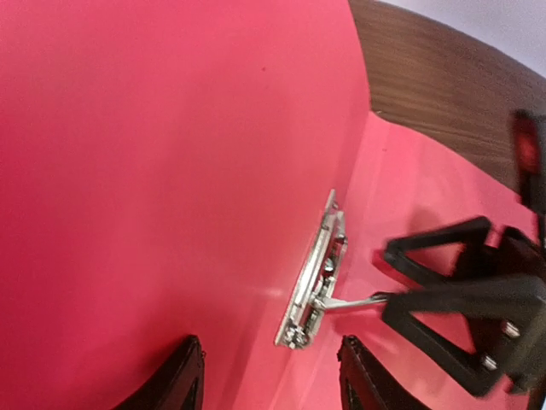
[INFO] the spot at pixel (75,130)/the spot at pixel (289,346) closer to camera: spot at pixel (75,130)
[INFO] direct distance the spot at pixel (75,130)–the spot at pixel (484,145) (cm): 35
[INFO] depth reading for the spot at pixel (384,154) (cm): 23
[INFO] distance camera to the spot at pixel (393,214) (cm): 21
